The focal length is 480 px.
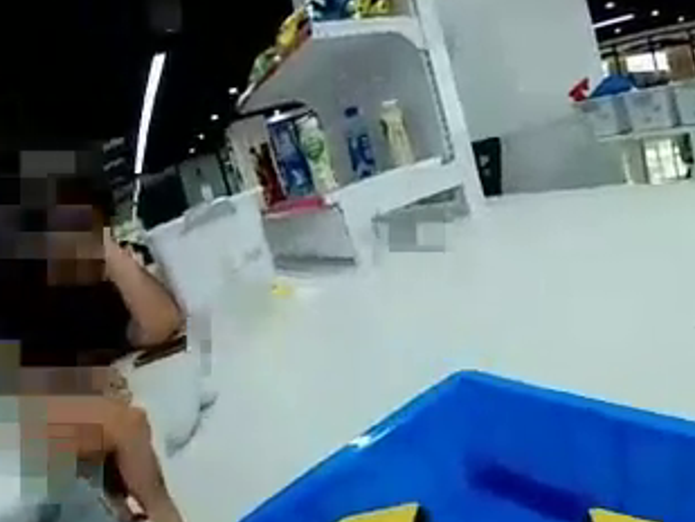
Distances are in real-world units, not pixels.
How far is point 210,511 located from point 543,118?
9.056ft

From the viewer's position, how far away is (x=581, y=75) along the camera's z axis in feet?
9.028

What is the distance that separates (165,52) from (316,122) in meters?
3.961

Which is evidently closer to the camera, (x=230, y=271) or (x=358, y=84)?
(x=230, y=271)

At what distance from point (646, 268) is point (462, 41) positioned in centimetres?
259.3

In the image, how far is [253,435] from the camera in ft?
1.518

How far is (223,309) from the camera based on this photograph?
3.469ft

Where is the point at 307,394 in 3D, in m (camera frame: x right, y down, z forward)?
(-0.050, 0.143, 0.509)

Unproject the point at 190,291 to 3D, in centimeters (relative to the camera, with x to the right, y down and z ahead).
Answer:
(-35.8, 6.1, 102.2)

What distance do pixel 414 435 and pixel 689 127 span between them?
2.327 metres

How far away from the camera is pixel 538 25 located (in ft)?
8.392

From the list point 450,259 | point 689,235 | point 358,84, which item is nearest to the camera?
point 689,235

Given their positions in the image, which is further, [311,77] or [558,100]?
[558,100]

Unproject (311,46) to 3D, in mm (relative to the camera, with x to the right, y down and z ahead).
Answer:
(-112, -482, 1013)

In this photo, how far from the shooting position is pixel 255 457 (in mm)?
418

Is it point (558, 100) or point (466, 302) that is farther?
point (558, 100)

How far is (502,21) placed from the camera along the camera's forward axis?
7.926 ft

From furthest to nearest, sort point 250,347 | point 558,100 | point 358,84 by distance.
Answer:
1. point 558,100
2. point 358,84
3. point 250,347

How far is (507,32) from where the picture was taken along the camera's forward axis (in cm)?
242.8

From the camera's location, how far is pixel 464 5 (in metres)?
2.560

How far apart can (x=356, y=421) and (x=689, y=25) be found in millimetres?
6211

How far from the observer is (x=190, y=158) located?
5678mm

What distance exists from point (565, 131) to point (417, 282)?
5.116ft
